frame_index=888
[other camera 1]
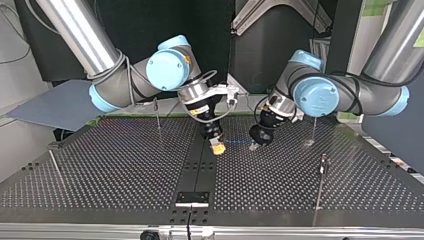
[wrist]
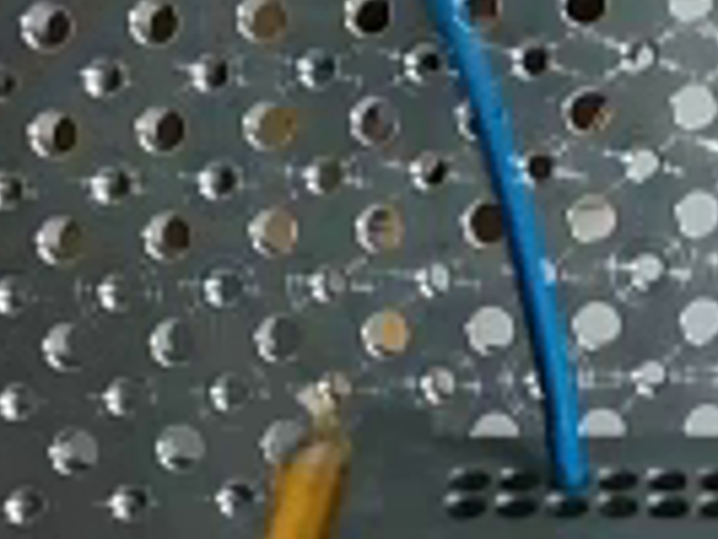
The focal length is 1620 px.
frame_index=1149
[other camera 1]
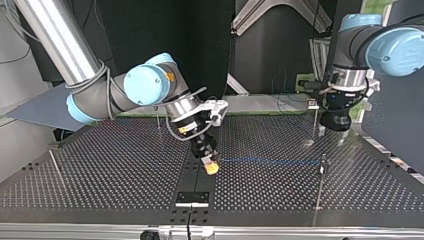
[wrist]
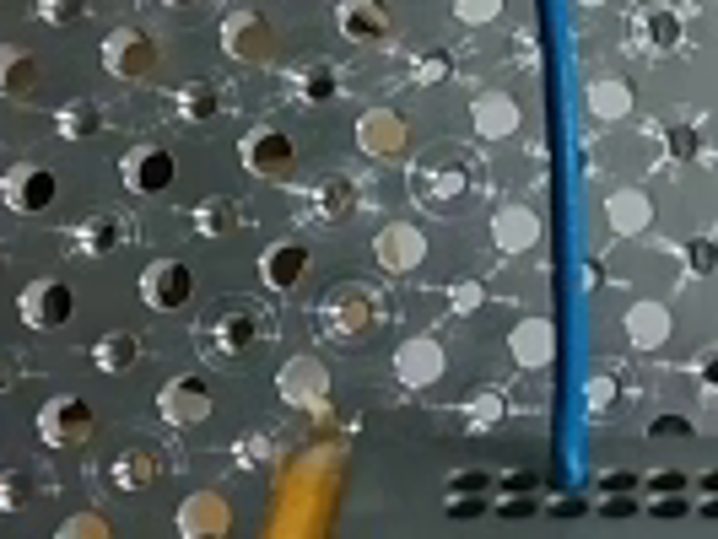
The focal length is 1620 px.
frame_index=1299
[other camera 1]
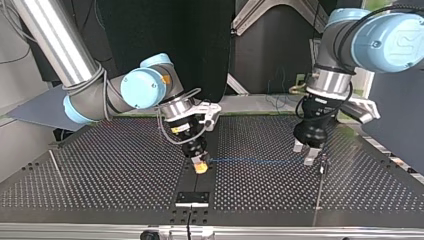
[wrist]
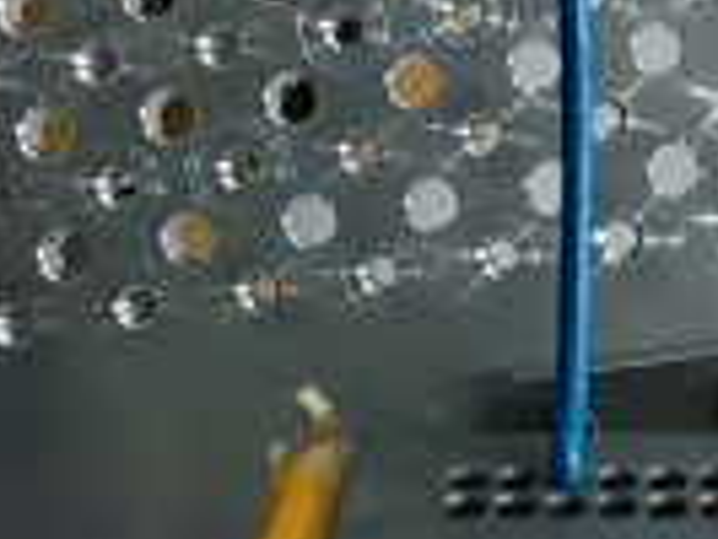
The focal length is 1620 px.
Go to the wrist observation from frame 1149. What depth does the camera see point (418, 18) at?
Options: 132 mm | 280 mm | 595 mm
280 mm
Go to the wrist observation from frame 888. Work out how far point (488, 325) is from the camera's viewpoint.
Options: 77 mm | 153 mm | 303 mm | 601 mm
303 mm
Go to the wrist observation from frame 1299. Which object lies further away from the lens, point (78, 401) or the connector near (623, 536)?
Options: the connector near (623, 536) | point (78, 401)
point (78, 401)
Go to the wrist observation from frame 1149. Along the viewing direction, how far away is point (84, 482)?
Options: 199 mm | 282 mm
282 mm
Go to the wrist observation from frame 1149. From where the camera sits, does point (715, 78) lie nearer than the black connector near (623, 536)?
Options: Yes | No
No
